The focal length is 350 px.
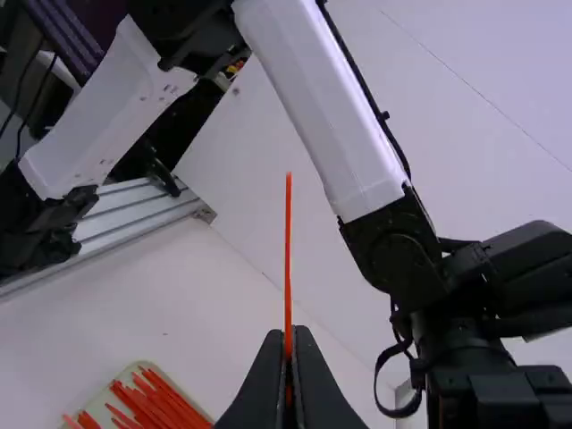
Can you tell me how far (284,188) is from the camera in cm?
81.2

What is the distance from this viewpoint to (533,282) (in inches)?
8.68

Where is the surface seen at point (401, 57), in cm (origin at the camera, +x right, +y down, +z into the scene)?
(22.6, -31.8, 68.8)

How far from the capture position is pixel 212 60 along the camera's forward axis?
0.302 metres

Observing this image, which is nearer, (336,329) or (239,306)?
(239,306)

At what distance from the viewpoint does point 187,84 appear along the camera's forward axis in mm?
312

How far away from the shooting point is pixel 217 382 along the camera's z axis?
1.803ft

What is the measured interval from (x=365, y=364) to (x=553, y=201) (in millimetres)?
546

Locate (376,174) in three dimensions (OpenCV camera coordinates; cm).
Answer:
(6.1, -3.0, 23.8)

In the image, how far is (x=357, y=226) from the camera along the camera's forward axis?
0.803 ft

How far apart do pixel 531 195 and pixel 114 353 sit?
786mm

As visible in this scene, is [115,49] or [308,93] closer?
[308,93]

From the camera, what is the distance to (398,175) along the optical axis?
9.32 inches

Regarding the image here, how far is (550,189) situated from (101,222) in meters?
0.838

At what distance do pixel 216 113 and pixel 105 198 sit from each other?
31.9cm

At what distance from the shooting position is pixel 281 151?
79.5cm

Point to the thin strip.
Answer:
(288, 250)

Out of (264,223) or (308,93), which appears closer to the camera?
(308,93)
